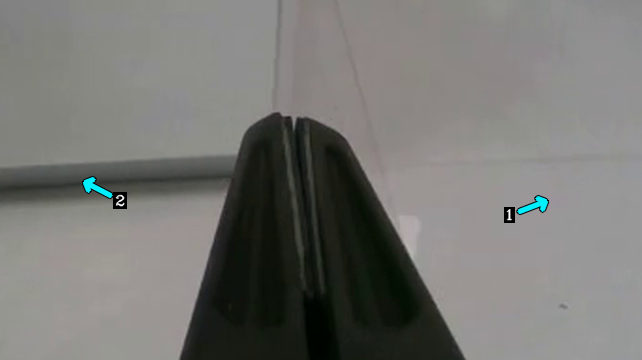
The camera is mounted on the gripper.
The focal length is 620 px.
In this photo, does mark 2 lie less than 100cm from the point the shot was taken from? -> yes
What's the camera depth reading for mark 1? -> From the lens, mark 1 is about 90.4cm away.
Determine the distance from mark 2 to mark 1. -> Measured in 3D, the distance from mark 2 to mark 1 is 65.1cm.
